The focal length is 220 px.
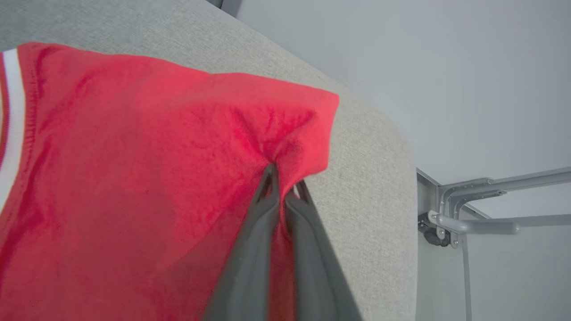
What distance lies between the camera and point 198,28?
0.748 ft

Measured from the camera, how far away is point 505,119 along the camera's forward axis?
54.0cm

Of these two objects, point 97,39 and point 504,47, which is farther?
point 504,47

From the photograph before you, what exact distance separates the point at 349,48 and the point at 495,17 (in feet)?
0.904

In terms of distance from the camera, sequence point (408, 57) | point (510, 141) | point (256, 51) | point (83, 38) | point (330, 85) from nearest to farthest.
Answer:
point (83, 38), point (256, 51), point (330, 85), point (408, 57), point (510, 141)

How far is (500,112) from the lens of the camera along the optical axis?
0.533 meters

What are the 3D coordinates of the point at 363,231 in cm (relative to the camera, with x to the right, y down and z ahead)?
(8.7, 8.1, 23.6)

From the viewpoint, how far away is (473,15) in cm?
38.9

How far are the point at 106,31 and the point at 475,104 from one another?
742mm

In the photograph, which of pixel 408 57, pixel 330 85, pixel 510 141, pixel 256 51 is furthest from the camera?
pixel 510 141

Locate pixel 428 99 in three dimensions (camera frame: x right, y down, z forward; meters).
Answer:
(0.386, -0.156, 0.574)

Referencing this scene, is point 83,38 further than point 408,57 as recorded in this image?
No

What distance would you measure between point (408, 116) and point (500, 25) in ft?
0.943

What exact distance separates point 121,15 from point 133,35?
0.024m

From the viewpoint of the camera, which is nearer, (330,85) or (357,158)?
(357,158)

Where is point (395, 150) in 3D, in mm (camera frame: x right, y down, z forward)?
(168, -12, 327)

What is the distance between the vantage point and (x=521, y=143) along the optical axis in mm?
563

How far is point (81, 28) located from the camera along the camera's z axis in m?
0.169

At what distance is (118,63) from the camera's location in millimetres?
163

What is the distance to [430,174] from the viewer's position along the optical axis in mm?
780

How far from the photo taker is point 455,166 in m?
0.721

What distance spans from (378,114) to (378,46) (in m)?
0.248

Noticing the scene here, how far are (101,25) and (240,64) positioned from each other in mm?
124
